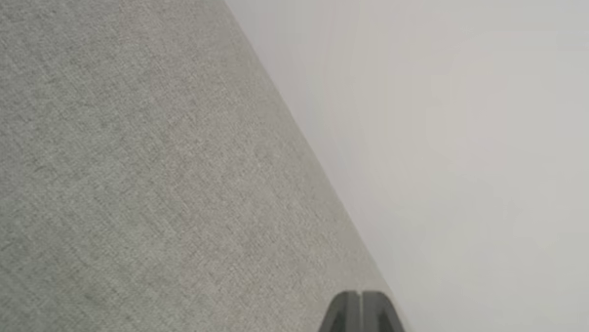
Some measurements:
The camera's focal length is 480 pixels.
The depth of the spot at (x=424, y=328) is 74 centimetres.
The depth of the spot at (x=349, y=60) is 58 centimetres.
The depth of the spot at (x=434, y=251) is 67 centimetres.
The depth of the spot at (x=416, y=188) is 64 centimetres.
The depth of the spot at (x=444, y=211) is 64 centimetres.
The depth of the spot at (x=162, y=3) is 30 centimetres.
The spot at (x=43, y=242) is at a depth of 17 centimetres.
